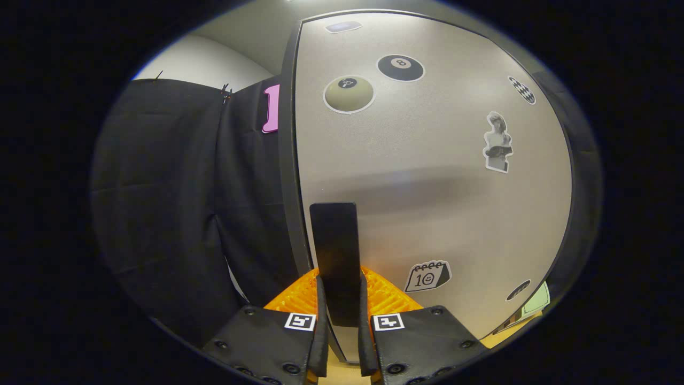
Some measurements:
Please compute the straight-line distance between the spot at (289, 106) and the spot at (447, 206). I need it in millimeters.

178

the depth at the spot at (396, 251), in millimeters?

139

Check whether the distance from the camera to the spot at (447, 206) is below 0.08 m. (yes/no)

no

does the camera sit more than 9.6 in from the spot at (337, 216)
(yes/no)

no

